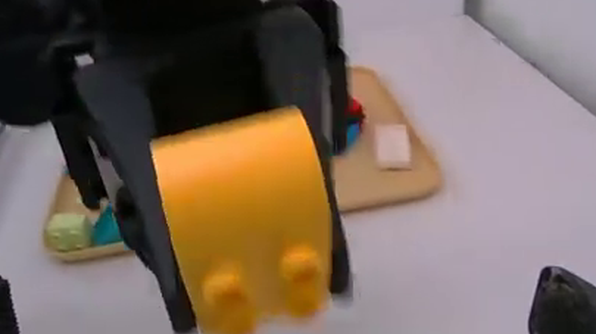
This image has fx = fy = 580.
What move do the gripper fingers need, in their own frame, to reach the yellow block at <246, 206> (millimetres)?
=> 5 left, 1 up, 25 forward
